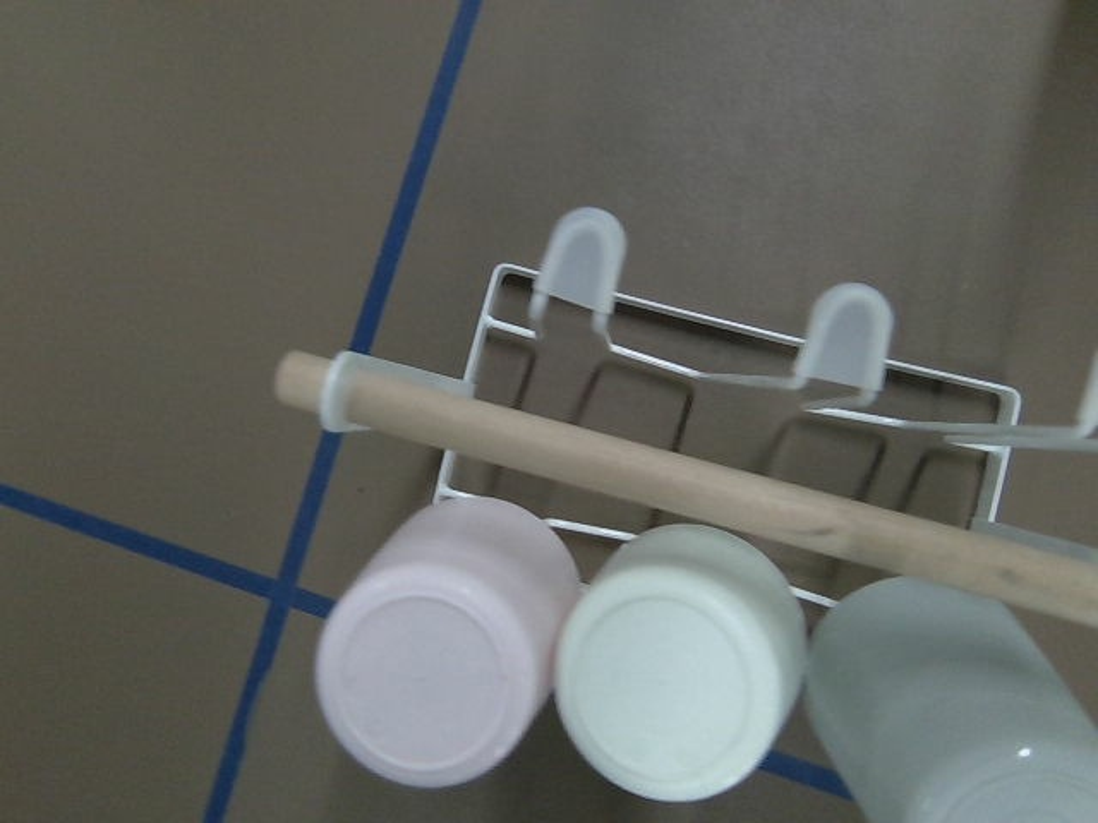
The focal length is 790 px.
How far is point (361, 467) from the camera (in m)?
0.371
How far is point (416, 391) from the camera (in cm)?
19.2
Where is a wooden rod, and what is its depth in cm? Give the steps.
Location: (1013, 573)
Opposite edges: (717, 524), (732, 468)
Span in the image = √((732 − 717)² + (524 − 468)²) = 58 px
True span ≈ 1.4 cm
Depth = focal length × true span / span in the image = 790 × 1.4 / 58 = 19.1 cm
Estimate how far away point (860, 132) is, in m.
0.354
